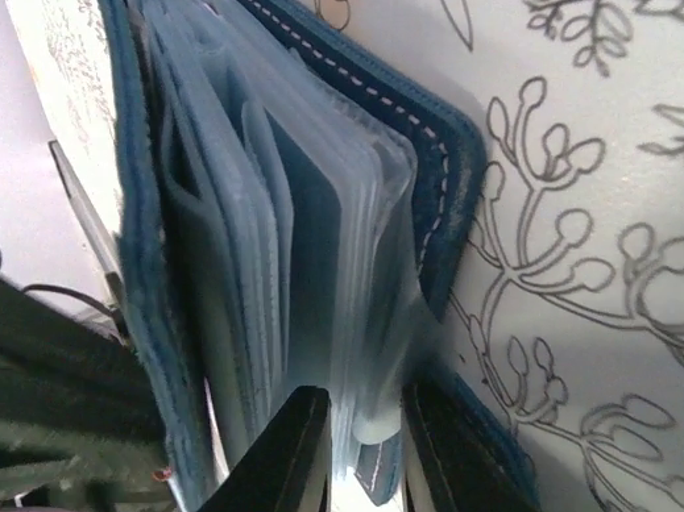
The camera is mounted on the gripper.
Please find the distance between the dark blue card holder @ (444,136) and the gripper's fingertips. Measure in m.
0.053

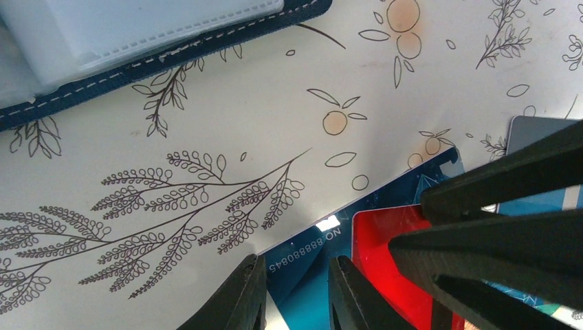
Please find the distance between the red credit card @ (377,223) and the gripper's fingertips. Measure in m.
0.034

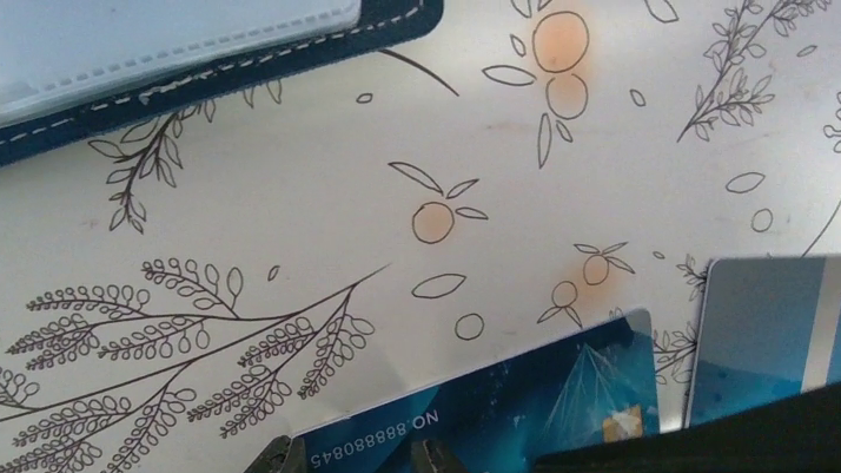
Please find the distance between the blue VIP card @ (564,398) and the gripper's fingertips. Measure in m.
0.050

